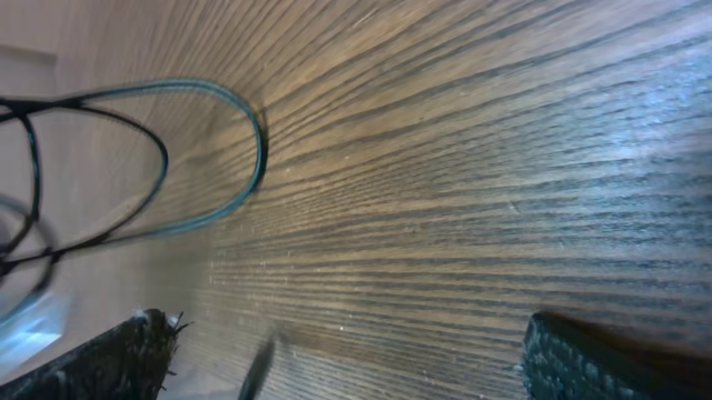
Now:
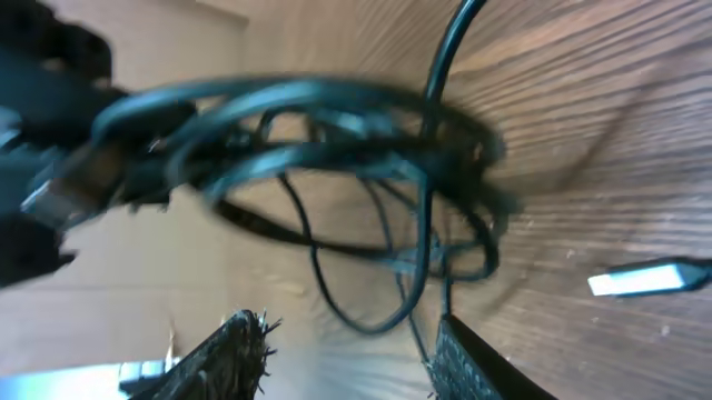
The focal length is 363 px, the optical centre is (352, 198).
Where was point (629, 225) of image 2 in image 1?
[275, 284]
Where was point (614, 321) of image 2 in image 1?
[278, 351]
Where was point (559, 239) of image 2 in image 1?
[251, 294]
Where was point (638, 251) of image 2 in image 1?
[280, 302]
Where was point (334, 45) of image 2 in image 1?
[120, 106]
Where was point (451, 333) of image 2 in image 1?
on the gripper
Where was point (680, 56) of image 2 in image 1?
[277, 171]
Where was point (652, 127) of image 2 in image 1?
[274, 217]
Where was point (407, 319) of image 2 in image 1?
hidden
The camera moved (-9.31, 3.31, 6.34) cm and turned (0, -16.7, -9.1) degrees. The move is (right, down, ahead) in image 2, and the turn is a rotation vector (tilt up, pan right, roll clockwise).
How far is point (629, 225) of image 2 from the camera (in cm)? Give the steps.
Match in image 1: (275, 284)
Lens distortion: small
With the camera's turn undone = (275, 284) rotated by (0, 16.7, 9.1) degrees = (369, 277)
Shift in x = 369 - 629 = -260 px
Pixels from centre = 369 - 352 = 17 px
Depth = (focal length * move right - pixels from centre * move ahead) / shift = (363 * (-9.31) - 17 * 6.34) / (-260) = (-3379.53 - 107.78) / (-260) = -3487.31 / (-260) = 13.4 cm
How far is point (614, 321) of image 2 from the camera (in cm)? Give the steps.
Match in image 1: (278, 351)
Lens distortion: small
With the camera's turn undone = (278, 351) rotated by (0, 16.7, 9.1) degrees = (362, 342)
Shift in x = 362 - 614 = -252 px
Pixels from centre = 362 - 352 = 10 px
Depth = (focal length * move right - pixels from centre * move ahead) / shift = (363 * (-9.31) - 10 * 6.34) / (-252) = (-3379.53 - 63.4) / (-252) = -3442.93 / (-252) = 13.7 cm
